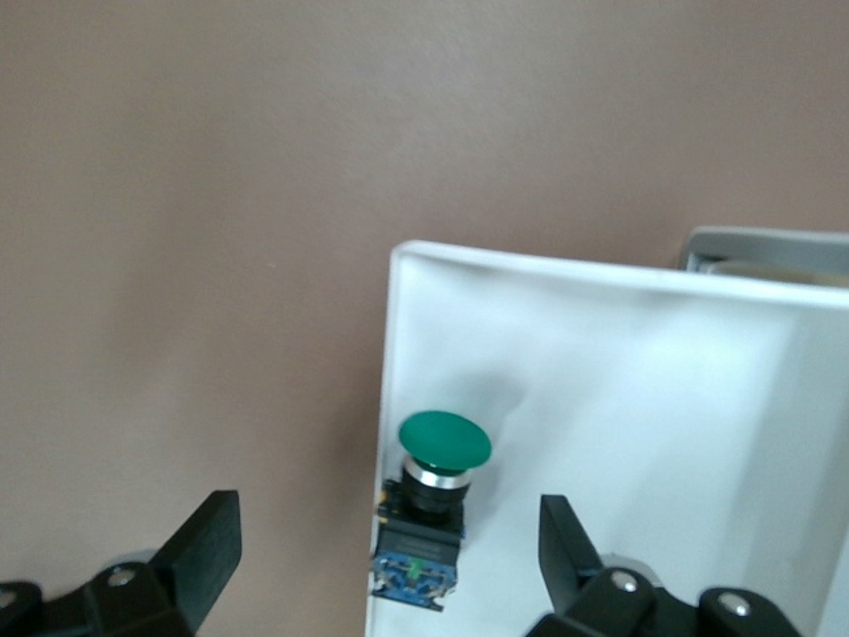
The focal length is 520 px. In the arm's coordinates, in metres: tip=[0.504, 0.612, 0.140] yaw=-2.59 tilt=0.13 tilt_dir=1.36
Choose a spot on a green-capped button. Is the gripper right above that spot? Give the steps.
Green-capped button: at (441, 438)
Where the gripper would land: (408, 450)
Offset right in the picture ~ 0.012 m
Offset up in the picture ~ 0.002 m
Picture right, in the arm's axes = (cos(yaw), sin(yaw)) = (cos(-2.59), sin(-2.59)) = (-0.852, -0.524)
Picture up, in the arm's axes = (-sin(yaw), cos(yaw)) = (0.524, -0.852)
Move = offset right * picture right + offset up * picture up = 0.012 * (-0.852, -0.524) + 0.002 * (0.524, -0.852) = (-0.009, -0.008) m
Target = tip + move = (0.504, 0.612) + (-0.009, -0.008) = (0.495, 0.604) m
Distance to move = sqrt((-0.009)**2 + (-0.008)**2) = 0.012 m
Lined up (within 0.02 m)? 0.012 < 0.02, so yes
